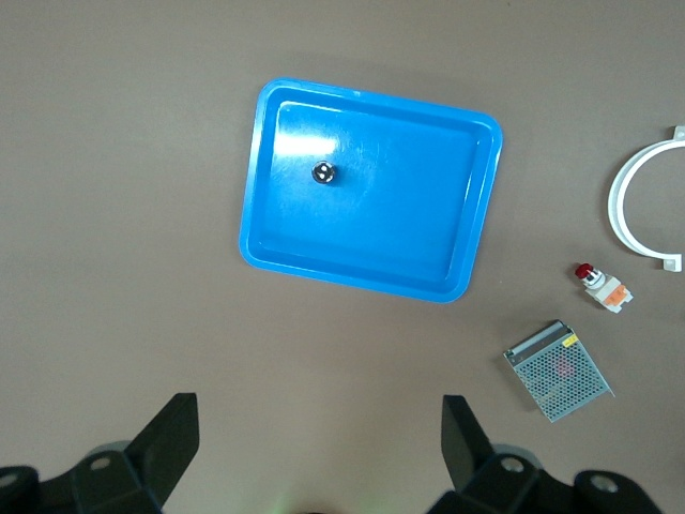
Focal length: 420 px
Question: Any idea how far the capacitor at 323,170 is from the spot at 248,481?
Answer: approx 536 mm

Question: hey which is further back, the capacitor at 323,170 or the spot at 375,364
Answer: the spot at 375,364

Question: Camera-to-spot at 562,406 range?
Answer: I'd estimate 612 mm.

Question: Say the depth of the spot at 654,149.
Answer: Around 553 mm.

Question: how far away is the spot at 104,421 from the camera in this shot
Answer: Around 695 mm.

